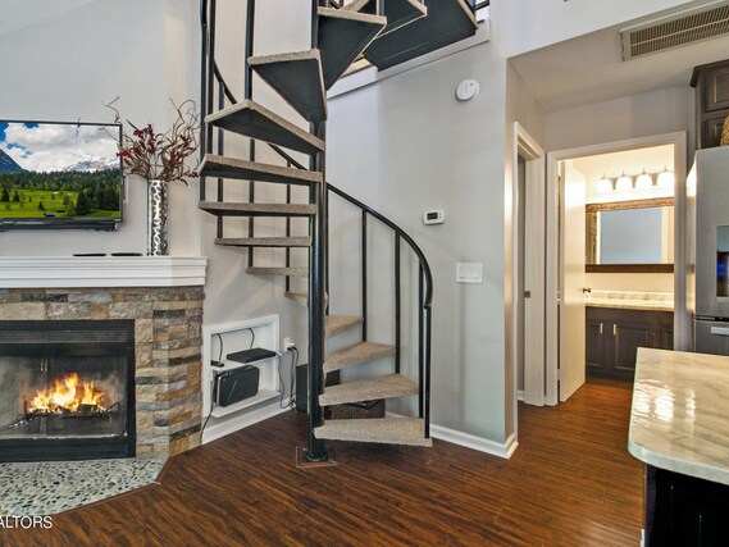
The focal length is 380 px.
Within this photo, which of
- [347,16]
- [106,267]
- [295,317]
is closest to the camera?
[347,16]

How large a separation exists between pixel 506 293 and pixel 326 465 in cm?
152

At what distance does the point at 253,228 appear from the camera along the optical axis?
285 cm

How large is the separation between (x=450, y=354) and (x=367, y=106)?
79.4 inches

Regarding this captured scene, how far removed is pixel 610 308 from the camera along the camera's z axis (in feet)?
13.2

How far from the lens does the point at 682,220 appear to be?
287 cm

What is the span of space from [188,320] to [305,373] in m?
0.98

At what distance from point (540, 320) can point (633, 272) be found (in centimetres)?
184

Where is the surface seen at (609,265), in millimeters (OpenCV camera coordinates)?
(2752, -87, 4481)

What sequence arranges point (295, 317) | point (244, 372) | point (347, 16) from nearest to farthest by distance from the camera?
point (347, 16)
point (244, 372)
point (295, 317)

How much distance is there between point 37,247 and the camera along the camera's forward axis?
2.27m

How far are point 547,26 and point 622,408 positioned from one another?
2941 millimetres

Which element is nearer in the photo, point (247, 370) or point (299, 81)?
point (299, 81)

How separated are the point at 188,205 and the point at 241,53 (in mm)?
1204

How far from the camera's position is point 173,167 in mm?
2294

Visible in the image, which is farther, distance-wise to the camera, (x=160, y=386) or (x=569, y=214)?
(x=569, y=214)

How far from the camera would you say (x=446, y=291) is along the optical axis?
268 cm

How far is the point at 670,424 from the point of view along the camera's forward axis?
75 cm

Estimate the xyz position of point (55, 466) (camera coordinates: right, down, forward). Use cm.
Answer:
(-181, 113, 217)

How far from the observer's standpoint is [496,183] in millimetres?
2465

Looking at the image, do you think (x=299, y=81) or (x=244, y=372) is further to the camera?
(x=244, y=372)

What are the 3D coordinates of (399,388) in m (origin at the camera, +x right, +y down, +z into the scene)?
(0.22, 0.74, 2.47)

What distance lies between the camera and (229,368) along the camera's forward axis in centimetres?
262
